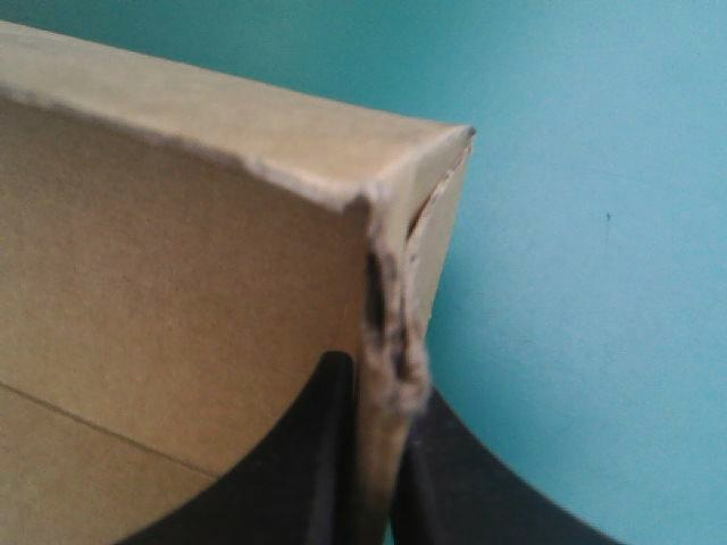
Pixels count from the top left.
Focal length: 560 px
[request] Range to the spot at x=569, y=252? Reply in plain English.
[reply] The z-distance from the camera to the spot at x=569, y=252 is 243 millimeters.
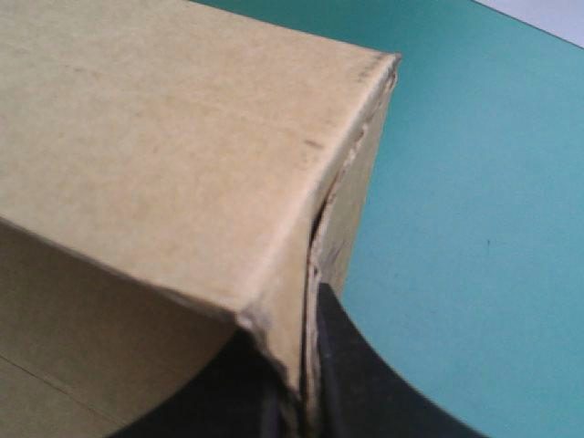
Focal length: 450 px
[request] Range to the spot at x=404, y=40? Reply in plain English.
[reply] The z-distance from the camera to the spot at x=404, y=40 is 405 millimeters.
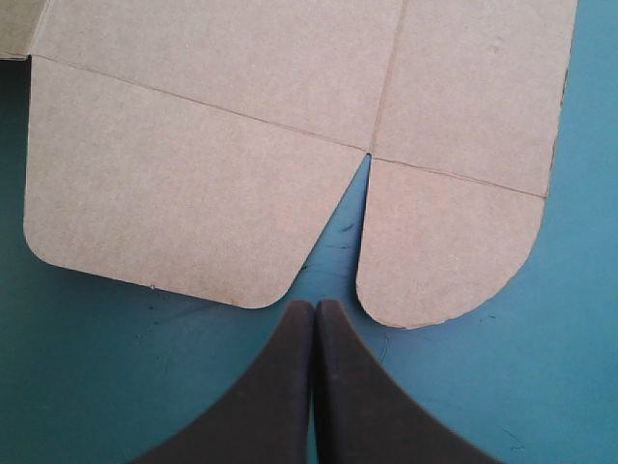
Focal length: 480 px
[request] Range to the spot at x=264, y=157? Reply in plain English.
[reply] The z-distance from the camera to the spot at x=264, y=157 is 256 millimeters.
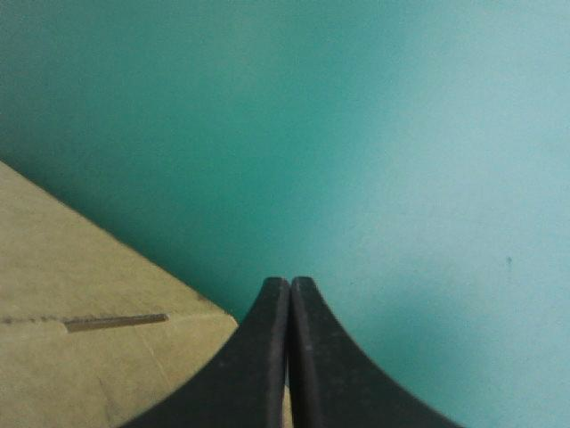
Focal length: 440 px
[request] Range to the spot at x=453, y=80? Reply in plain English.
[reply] The z-distance from the camera to the spot at x=453, y=80 is 298 millimeters.
